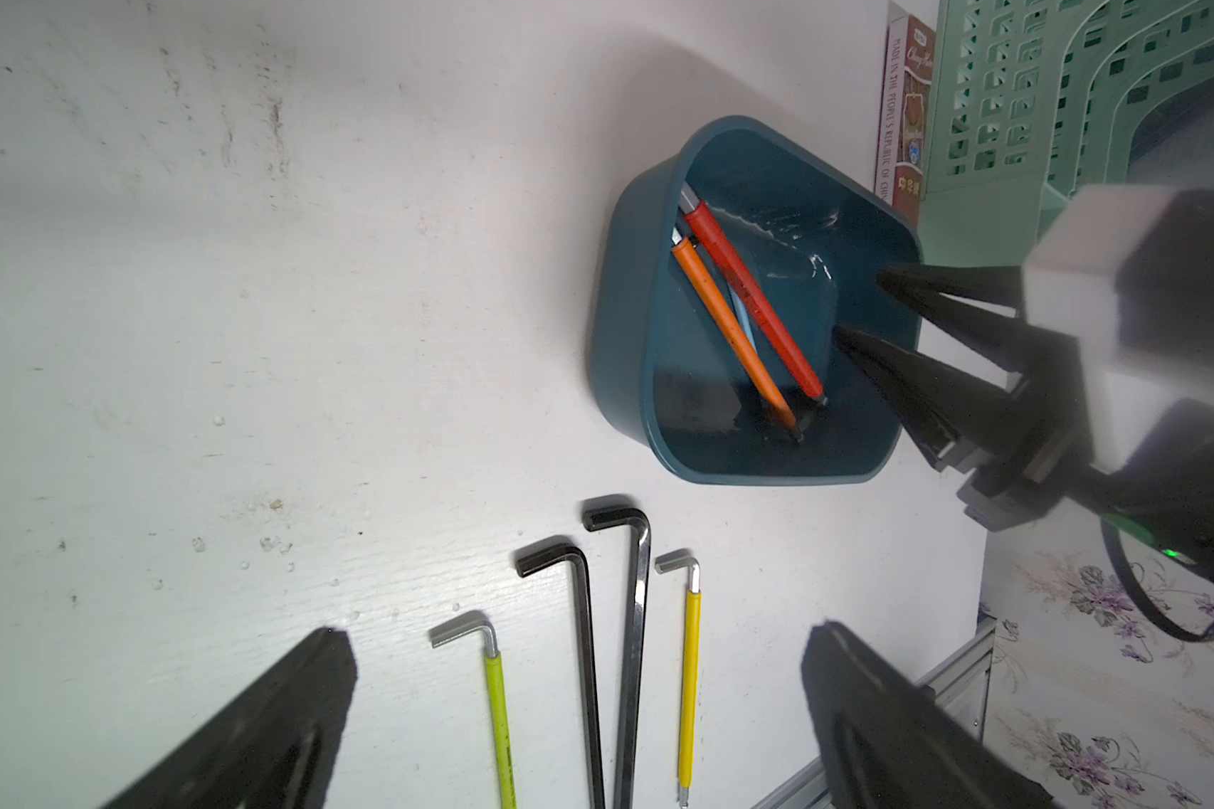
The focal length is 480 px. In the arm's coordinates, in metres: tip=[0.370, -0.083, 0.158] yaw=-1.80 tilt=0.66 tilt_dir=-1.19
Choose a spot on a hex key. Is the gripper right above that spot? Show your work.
Hex key: at (530, 564)
Going straight down, the gripper lands at: (409, 461)
Offset right in the picture ~ 0.058 m
Offset up in the picture ~ -0.061 m
Picture right, in the arm's axes = (cos(yaw), sin(yaw)) = (cos(-1.80), sin(-1.80)) = (-0.227, -0.974)
Picture up, in the arm's axes = (-sin(yaw), cos(yaw)) = (0.974, -0.227)
Move = offset right * picture right + offset up * picture up = 0.058 * (-0.227, -0.974) + (-0.061) * (0.974, -0.227) = (-0.073, -0.043) m
Goal = tip + move = (0.370, -0.083) + (-0.073, -0.043) = (0.297, -0.126) m
Length of the move = sqrt((-0.073)**2 + (-0.043)**2) = 0.085 m
Lined up (within 0.02 m)? 0.085 >= 0.02, so no
